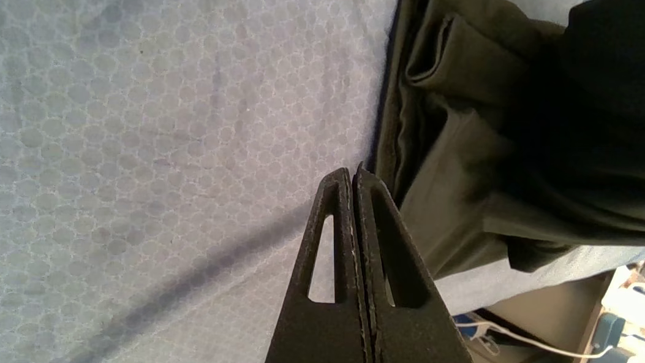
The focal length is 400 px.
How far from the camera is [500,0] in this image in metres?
0.241

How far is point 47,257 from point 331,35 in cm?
15.8

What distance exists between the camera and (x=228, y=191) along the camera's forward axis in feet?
0.647

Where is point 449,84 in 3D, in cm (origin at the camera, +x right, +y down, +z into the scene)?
(7.5, -5.8, 24.0)

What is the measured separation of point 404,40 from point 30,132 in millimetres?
177

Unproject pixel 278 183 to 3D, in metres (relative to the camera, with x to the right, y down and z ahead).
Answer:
(-0.024, 0.001, 0.210)

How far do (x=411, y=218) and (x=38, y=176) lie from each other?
0.672ft

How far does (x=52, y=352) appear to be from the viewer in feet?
0.533

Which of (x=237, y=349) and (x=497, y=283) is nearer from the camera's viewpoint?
(x=237, y=349)

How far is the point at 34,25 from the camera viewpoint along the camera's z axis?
0.434 feet

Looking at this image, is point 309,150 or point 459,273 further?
point 459,273

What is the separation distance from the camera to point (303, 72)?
0.649 ft

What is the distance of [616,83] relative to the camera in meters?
0.227

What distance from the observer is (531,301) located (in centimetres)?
118.0

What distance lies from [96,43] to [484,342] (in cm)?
151.8

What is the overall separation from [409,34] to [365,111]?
0.152ft

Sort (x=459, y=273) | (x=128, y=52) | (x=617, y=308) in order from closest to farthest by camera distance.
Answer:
(x=128, y=52) < (x=459, y=273) < (x=617, y=308)

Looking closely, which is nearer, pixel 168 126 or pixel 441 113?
pixel 168 126

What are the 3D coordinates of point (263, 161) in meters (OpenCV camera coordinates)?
(-0.031, -0.010, 0.203)

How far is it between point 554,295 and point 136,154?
49.09 inches

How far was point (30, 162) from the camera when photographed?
0.140 meters

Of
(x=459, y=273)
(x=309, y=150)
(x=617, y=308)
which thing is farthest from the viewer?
(x=617, y=308)

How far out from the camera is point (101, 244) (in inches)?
6.47
